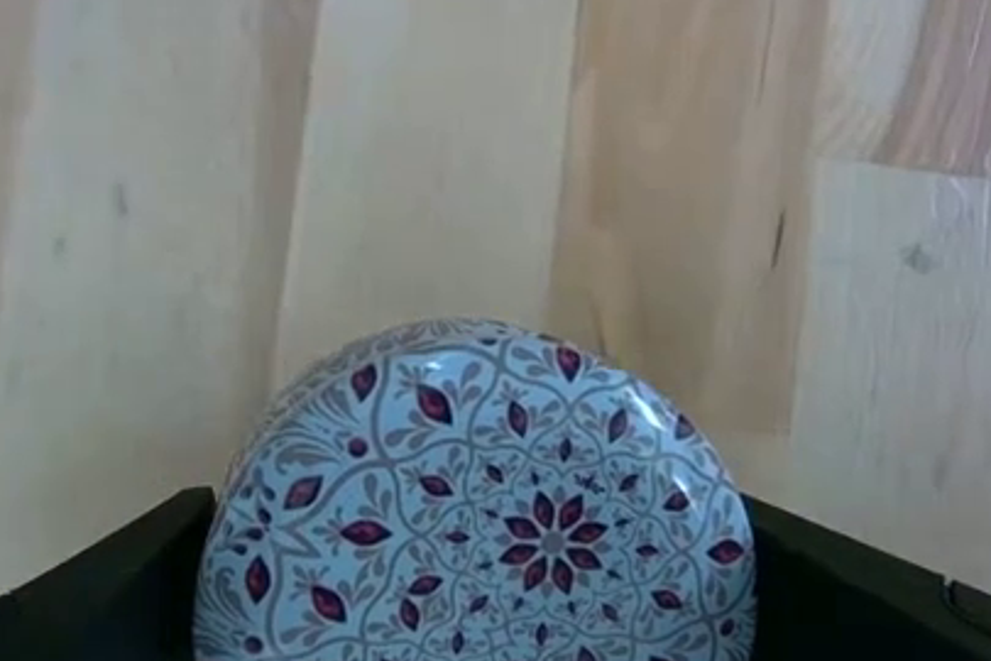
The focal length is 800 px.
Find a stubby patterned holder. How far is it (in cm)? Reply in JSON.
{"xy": [475, 605], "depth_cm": 8.4}
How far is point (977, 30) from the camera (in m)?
0.139
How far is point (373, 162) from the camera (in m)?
0.134
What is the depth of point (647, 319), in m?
0.134
